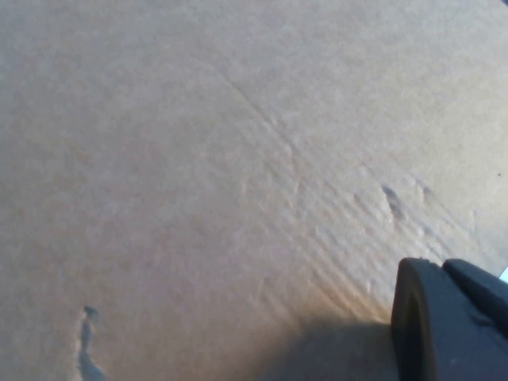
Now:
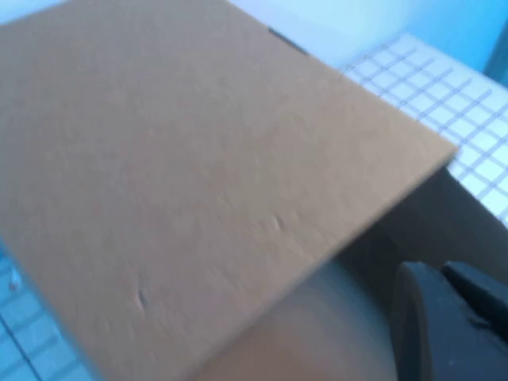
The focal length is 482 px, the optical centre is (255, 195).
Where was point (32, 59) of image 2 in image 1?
out of view
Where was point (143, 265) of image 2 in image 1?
[108, 297]
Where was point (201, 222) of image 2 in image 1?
[245, 188]
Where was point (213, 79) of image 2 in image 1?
out of view
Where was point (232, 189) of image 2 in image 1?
[301, 118]
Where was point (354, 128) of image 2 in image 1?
[484, 39]
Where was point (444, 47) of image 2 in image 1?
out of view
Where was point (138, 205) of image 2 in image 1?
[89, 126]
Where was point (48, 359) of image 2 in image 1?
out of view
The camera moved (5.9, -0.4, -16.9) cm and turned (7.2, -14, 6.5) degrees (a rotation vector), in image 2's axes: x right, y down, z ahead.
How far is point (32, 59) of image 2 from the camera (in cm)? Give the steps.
Match in image 1: out of view, so can't triangulate
Depth by eye: about 37.7 cm
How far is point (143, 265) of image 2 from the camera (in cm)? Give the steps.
Match in image 1: (108, 297)
Lens distortion: small
Corrected for the turn = (108, 297) rotated by (-7.2, 14, -6.5) degrees = (243, 366)
Disparity in y = 366 - 265 = 101 px
Pixels from centre = 366 - 195 = 171 px
Depth = (focal length * move down - pixels from centre * move ahead) / disparity = (482 * (-0.4) - 171 * (-16.9)) / 101 = (-192.8 - (-2889.9)) / 101 = 2697.1 / 101 = 26.7 cm
